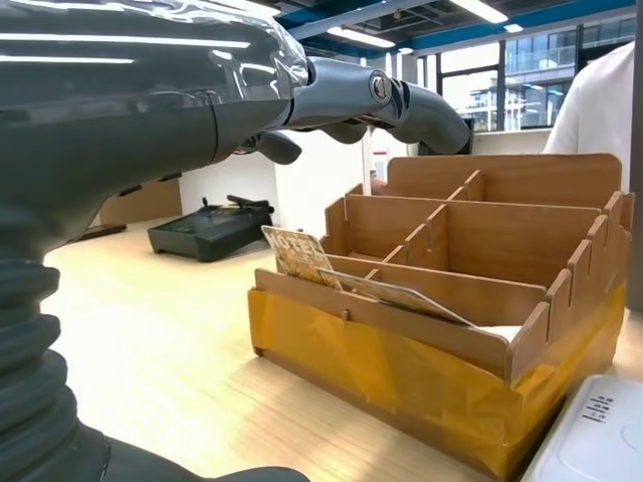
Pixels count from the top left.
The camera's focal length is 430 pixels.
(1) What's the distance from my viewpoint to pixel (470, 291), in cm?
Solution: The depth is 22 centimetres.
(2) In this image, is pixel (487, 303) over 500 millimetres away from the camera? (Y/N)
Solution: N
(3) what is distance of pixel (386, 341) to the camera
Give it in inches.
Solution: Approximately 9 inches.
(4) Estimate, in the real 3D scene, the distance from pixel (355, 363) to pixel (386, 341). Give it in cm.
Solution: The distance is about 3 centimetres.
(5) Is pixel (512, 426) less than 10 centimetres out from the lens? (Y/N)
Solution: N
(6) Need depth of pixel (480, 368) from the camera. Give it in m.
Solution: Approximately 0.19 metres.
